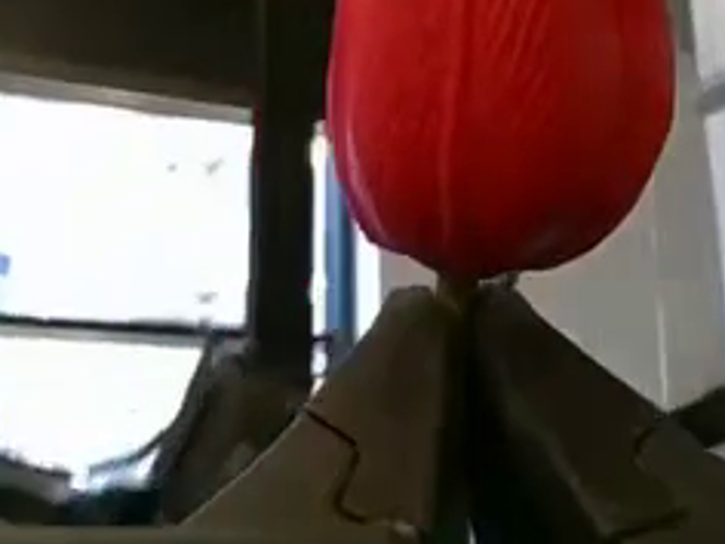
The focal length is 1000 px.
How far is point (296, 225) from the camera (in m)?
0.63
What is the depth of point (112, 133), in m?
3.57
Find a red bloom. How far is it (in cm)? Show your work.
Location: (499, 38)
Opposite edges: (333, 41), (671, 41)
Apparent span = 671 − 333 = 338 px
True span ≈ 3.5 cm
Depth = focal length × true span ÷ apparent span = 1000 × 3.5 ÷ 338 = 10.4 cm
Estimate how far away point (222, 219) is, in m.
3.65
